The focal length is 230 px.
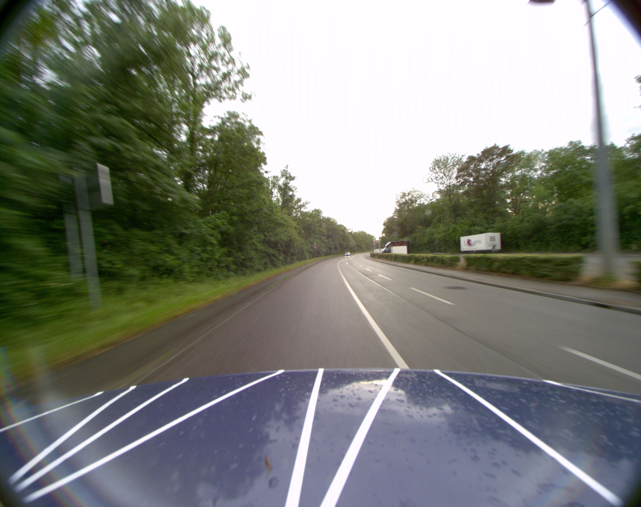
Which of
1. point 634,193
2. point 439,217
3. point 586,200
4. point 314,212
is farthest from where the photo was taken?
point 314,212

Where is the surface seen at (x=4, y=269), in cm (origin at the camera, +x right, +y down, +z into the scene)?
(-610, 27, 432)

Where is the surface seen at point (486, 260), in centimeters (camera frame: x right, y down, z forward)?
(847, 24, 1158)

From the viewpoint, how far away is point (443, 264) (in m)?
16.1

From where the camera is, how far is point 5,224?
4229 millimetres

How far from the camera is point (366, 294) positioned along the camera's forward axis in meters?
8.72

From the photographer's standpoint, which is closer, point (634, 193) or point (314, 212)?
point (634, 193)

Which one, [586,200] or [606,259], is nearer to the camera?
[606,259]

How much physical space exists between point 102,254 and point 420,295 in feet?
38.6

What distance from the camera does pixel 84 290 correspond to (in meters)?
5.69

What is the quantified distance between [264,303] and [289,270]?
13603 millimetres

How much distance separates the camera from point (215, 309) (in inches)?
271

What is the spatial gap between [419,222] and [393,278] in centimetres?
5376

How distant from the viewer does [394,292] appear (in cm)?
906

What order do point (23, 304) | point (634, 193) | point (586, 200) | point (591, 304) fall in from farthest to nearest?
point (586, 200)
point (634, 193)
point (591, 304)
point (23, 304)

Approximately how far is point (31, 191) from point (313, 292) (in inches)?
319

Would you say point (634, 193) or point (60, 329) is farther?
point (634, 193)

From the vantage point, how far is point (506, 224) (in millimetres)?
31614

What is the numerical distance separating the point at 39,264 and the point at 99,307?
5.75 ft

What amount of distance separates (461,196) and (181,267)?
5212 centimetres

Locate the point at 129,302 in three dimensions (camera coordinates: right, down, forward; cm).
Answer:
(-589, 142, 691)

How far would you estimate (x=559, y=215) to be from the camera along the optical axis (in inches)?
952

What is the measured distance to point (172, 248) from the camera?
31.7ft
